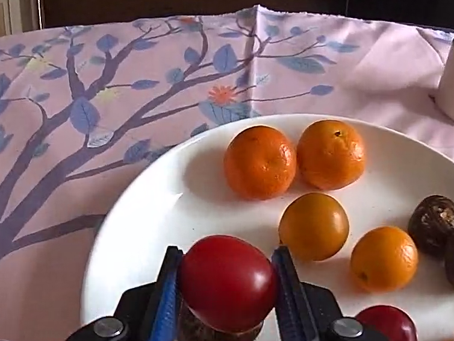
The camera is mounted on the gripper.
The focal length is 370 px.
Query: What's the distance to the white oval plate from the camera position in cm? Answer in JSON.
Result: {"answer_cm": 22.0}
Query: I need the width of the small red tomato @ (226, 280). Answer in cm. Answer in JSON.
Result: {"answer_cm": 3.0}
